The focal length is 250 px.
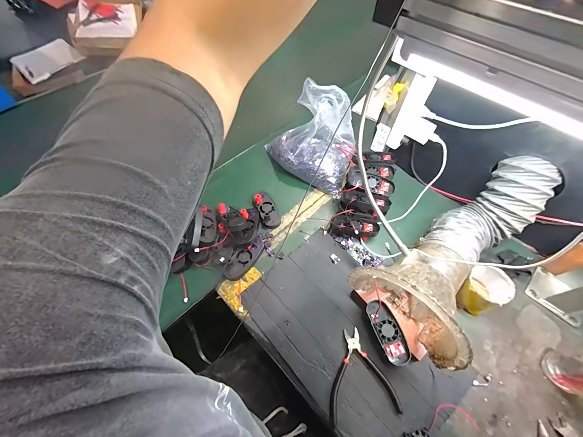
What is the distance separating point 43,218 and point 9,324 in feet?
0.148

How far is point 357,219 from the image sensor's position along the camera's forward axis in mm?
632

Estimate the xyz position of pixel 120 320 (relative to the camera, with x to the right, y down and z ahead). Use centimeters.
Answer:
(-8.9, 5.3, 13.0)

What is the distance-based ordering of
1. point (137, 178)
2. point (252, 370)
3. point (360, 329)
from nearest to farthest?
point (137, 178) < point (360, 329) < point (252, 370)

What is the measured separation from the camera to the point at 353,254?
0.599 metres

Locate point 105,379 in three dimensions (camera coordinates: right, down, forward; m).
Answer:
(-0.088, 0.076, 0.119)

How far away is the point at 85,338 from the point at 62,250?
4.2 cm

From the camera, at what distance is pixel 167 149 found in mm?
157

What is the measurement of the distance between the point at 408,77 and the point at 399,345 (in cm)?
54.5

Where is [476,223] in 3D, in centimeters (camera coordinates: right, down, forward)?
(37.9, 1.0, 51.4)

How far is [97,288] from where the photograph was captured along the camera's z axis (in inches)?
4.78

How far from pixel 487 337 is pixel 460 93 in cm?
50.6

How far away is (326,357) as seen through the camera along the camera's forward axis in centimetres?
48.7

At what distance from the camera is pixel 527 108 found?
437 mm

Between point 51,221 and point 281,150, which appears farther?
point 281,150

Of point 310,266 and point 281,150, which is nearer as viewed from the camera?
point 310,266

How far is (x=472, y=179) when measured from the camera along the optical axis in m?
0.619

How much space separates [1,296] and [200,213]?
19.31 inches

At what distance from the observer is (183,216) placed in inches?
7.05

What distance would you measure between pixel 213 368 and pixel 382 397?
36.5 cm

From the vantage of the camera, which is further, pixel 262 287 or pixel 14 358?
pixel 262 287

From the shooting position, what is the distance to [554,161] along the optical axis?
465 millimetres

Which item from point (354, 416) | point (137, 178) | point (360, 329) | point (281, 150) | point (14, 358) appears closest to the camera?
point (14, 358)
